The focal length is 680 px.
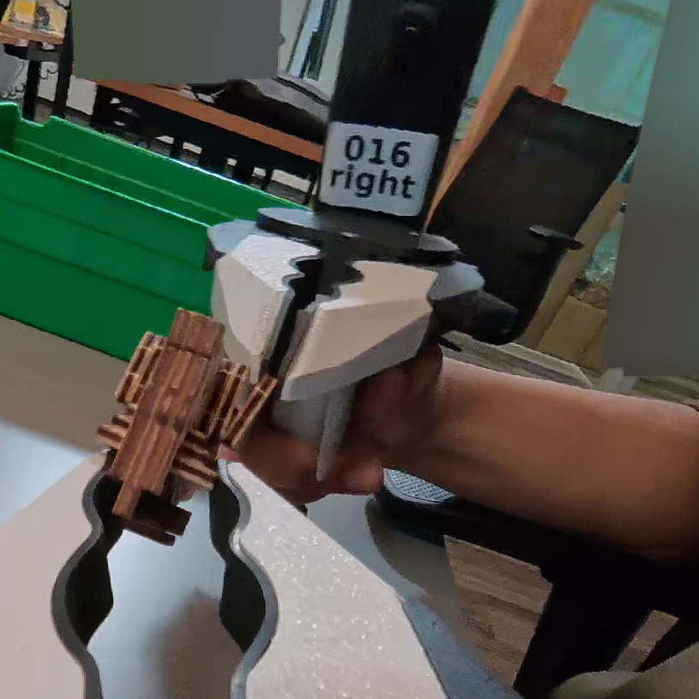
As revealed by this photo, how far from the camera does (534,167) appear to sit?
8.185 ft

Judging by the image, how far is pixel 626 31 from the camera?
6.15 meters

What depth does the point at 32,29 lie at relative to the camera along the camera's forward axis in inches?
166.15

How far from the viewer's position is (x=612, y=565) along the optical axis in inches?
16.18

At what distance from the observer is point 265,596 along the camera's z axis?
9.1 centimetres

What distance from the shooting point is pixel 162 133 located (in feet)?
5.98
